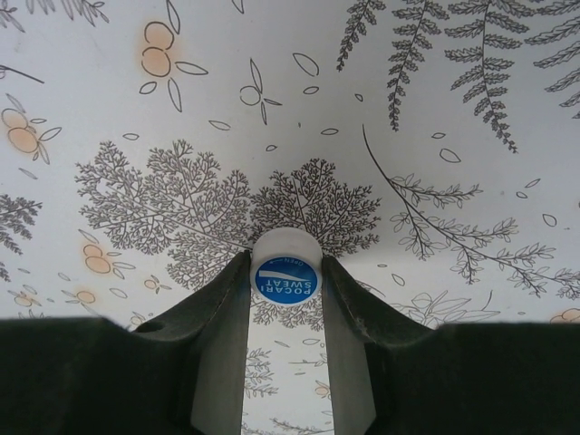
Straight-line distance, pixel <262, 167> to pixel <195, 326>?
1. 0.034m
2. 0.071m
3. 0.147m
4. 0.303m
2
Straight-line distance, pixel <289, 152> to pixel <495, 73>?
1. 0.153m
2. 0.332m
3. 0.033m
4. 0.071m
4
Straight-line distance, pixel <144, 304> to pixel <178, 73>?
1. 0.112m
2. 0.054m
1
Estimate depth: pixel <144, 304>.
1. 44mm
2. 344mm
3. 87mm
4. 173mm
4
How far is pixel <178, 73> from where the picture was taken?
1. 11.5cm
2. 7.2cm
1
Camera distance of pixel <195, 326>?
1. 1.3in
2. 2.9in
2
